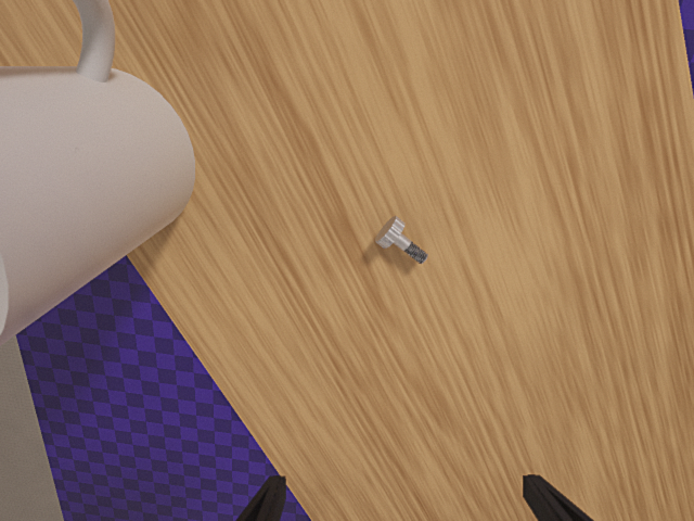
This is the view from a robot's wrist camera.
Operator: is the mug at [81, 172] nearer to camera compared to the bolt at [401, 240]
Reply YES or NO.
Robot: YES
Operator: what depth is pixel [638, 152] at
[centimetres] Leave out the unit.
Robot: 17.5
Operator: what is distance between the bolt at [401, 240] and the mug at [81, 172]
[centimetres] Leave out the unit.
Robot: 12.0
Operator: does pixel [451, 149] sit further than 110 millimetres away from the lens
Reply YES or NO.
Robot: YES
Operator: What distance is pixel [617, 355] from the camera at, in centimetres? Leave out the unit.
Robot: 21.4
